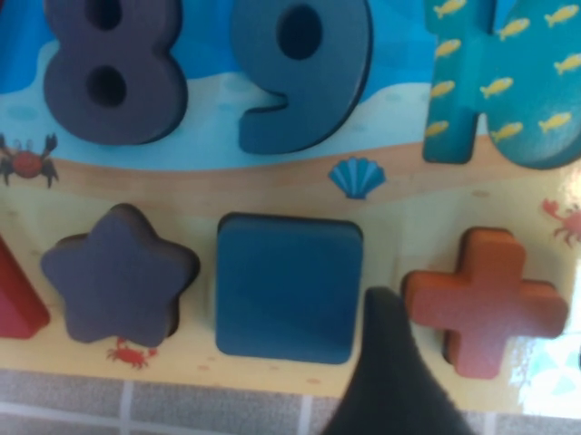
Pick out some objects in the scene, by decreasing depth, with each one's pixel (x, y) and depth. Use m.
- purple star block: [119, 278]; 0.129 m
- wooden puzzle board: [418, 220]; 0.127 m
- blue square block: [288, 288]; 0.127 m
- orange cross block: [487, 303]; 0.125 m

